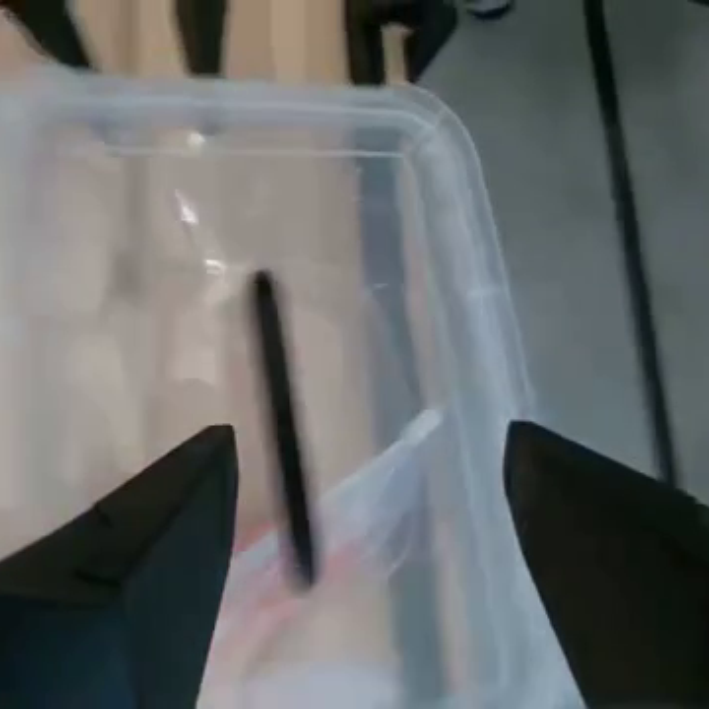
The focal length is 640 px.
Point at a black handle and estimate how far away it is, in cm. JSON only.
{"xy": [278, 426], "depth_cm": 35.7}
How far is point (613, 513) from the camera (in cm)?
7.4
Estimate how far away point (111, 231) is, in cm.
35.0
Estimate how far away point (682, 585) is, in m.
0.063
